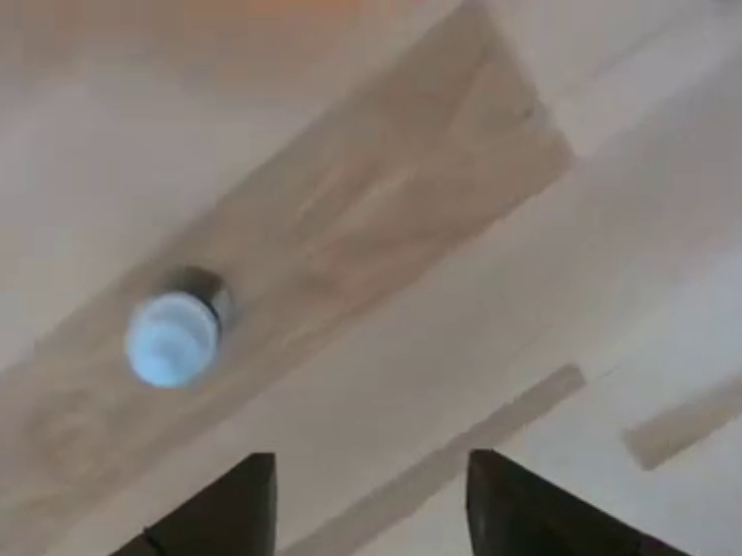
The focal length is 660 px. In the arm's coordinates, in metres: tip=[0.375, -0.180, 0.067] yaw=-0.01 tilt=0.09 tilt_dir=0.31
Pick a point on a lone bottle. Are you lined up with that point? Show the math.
Lone bottle: pixel (172, 338)
Spot straight below the gripper: (331, 355)
Error right in the image ≈ -0.037 m
Error up in the image ≈ 0.016 m
Image right, in the arm's axes = (cos(yaw), sin(yaw)) = (cos(-0.01), sin(-0.01)) = (1.000, -0.010)
Image up, in the arm's axes = (-sin(yaw), cos(yaw)) = (0.010, 1.000)
Move = error right × image right + error up × image up = -0.037 × (1.000, -0.010) + 0.016 × (0.010, 1.000) = (-0.037, 0.016) m
New position = tip + move = (0.375, -0.180) + (-0.037, 0.016) = (0.338, -0.164) m
Length of the move = √((-0.037)² + 0.016²) = 0.040 m
Lined up (within 0.02 m)? 0.040 ≥ 0.02, so no
